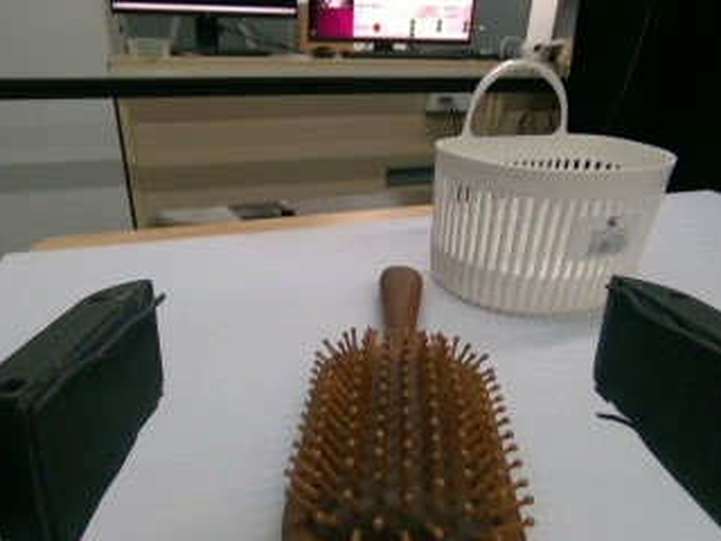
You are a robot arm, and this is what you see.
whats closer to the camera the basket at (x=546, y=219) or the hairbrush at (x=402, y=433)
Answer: the hairbrush
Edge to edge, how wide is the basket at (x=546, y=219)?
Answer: 158 mm
